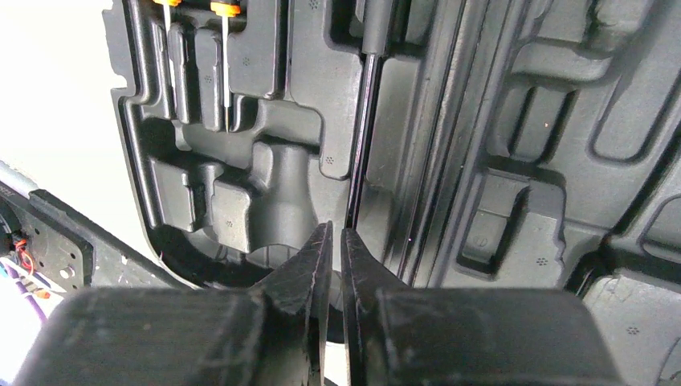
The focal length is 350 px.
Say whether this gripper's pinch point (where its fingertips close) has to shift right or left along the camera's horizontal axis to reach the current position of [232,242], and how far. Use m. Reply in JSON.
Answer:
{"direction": "left", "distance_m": 0.055}

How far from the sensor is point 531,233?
4.88 inches

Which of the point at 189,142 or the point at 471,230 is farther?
the point at 189,142

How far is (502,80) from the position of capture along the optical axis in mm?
105

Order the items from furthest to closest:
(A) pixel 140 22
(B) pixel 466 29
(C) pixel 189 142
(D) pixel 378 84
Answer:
1. (C) pixel 189 142
2. (A) pixel 140 22
3. (D) pixel 378 84
4. (B) pixel 466 29

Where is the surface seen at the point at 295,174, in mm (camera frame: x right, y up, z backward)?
(-22, 10, -165)

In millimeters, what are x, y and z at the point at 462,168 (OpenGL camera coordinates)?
(42, 9, -120)

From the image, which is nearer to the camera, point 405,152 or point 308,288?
point 308,288

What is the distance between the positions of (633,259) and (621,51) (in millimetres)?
71

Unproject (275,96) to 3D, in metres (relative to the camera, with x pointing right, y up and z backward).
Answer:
(-0.027, 0.040, -0.143)

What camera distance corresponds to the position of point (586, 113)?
119 mm

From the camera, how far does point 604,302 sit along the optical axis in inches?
4.83

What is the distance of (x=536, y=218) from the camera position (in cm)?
12.1

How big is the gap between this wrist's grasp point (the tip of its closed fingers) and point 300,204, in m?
0.030

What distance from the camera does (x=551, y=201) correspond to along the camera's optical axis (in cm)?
12.0

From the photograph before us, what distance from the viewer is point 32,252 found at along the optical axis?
30.5cm

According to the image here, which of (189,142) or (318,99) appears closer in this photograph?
(318,99)

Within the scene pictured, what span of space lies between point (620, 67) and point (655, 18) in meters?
0.014

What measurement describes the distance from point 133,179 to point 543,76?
0.190 meters

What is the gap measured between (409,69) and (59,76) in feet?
0.762

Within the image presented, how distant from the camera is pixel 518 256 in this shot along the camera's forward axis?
5.07 inches

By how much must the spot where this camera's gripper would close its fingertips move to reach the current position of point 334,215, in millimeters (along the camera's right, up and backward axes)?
(-1, 7, -12)

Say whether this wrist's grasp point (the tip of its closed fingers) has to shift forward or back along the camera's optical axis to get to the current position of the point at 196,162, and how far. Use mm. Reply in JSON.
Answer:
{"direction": "forward", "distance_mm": 34}

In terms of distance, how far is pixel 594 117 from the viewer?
118 millimetres

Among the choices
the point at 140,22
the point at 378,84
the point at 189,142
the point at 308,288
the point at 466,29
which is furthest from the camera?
the point at 189,142

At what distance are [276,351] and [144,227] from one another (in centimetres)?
17.6

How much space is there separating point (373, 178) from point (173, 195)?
4.44 inches
